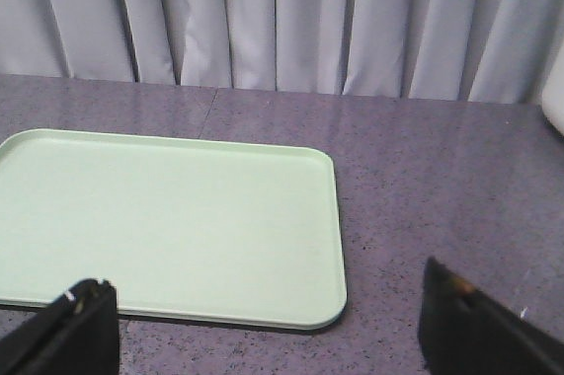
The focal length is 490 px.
Distance the end effector must still advance to draw level with the light-green tray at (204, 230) (mm)? Just the number.

307

How far left/right must the TCP travel to sit in line with the light-green tray (mm)?

left: 53

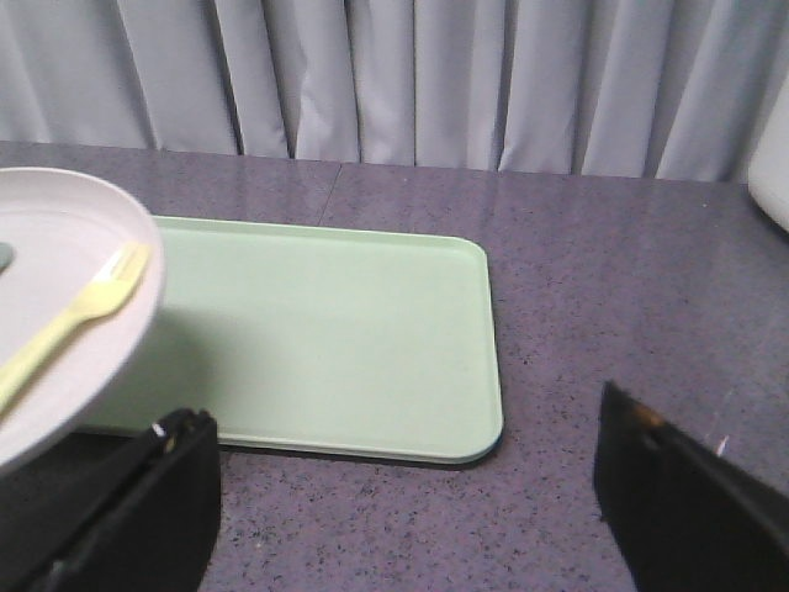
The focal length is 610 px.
Distance the end effector must still advance to draw level with the light-green tray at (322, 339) (mm)? Just the number.

308

How far left/right must the TCP travel to sit in line with the light-green tray (mm)?

left: 56

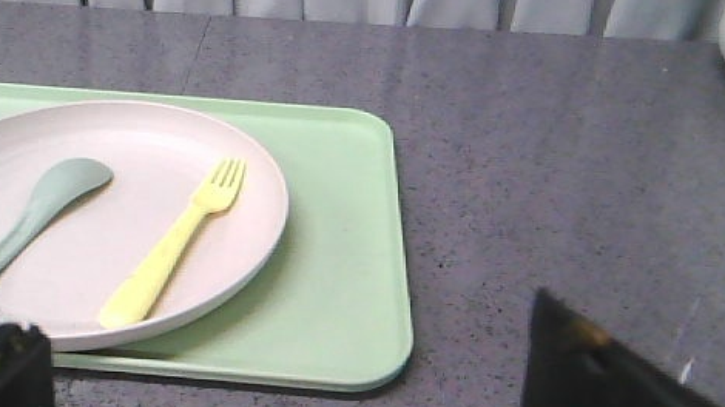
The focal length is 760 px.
Distance the end effector must still advance to draw level with the light-green tray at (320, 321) (mm)? Just the number.

249

How far left/right must the TCP travel to sit in line with the light-green tray (mm)?

right: 23

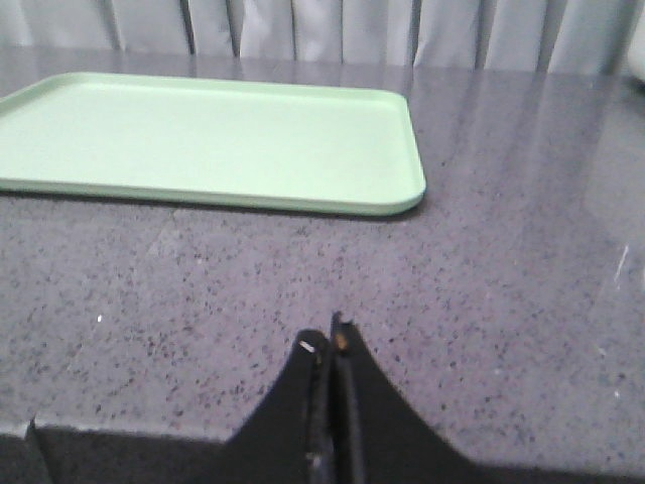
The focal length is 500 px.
Distance the end effector must still advance to draw level with the light-green tray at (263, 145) (mm)? Just the number.

317

How far left/right must the TCP travel to sit in line with the light-green tray (mm)?

left: 52

